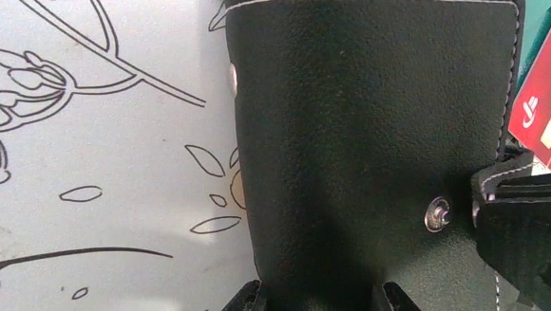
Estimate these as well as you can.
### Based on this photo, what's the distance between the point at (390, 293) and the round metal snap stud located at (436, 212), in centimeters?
about 2.3 cm

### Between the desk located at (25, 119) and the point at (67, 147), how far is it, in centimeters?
about 0.8 cm

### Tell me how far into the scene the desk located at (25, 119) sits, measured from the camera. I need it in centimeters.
about 7.5 cm

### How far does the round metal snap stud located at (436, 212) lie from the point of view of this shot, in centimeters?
about 9.3 cm

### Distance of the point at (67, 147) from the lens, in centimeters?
about 7.8 cm

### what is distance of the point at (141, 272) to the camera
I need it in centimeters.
about 8.7 cm

